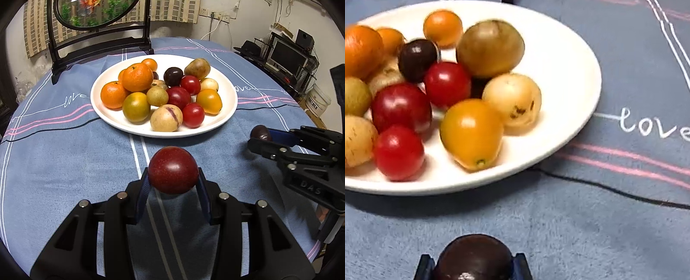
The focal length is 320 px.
Operator: The dark purple plum at pixel (472, 275) — depth (centimetres)? Roughly is fine. Digits only.
Robot: 10
Operator: Relative to the camera, is the white plate at pixel (572, 90) farther off than the point at (436, 225)? Write 1 for yes and 0 for no.
Robot: 1
Operator: Tell which is farther away: the point at (440, 246) or the point at (681, 44).
Robot: point at (681, 44)
Operator: For this image, determine the depth of the point at (578, 261). [centimetres] Roughly is fine. Digits only.
Robot: 15
Operator: Work out how far the point at (433, 107) is from the camera's viewpoint. [centimetres] Roughly is fine. Digits only.
Robot: 22
Operator: What distance separates the point at (683, 278) from the camera (centimetres)? Roughly is fine. Digits only.
Robot: 15
